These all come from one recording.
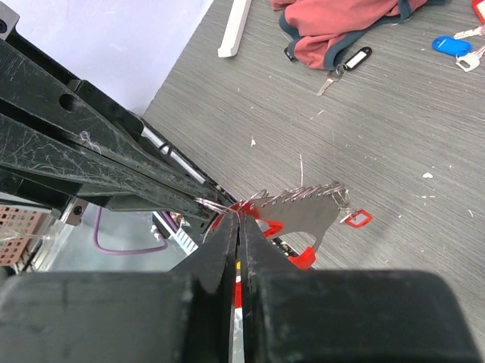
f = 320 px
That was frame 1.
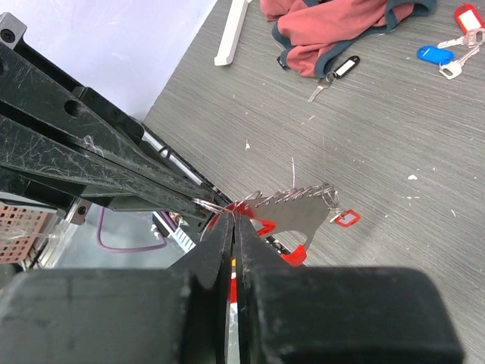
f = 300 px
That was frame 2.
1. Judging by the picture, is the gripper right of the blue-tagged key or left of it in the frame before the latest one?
left
